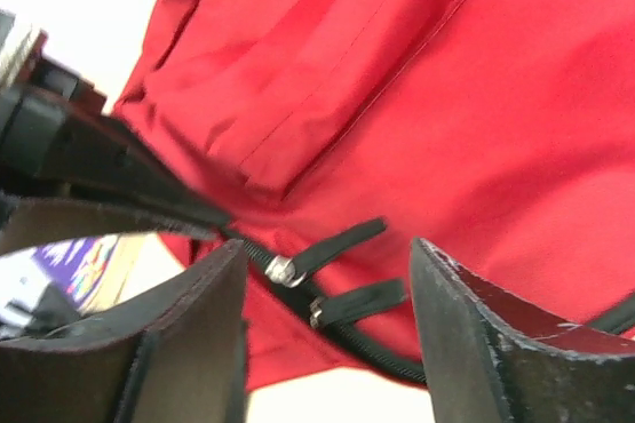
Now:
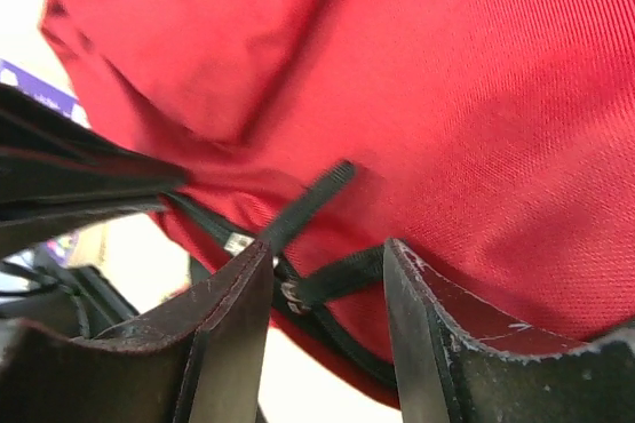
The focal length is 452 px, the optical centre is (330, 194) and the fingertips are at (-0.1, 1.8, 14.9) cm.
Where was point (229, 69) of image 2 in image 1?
[285, 140]
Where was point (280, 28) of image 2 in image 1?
[332, 115]
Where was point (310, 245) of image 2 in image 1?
[337, 276]
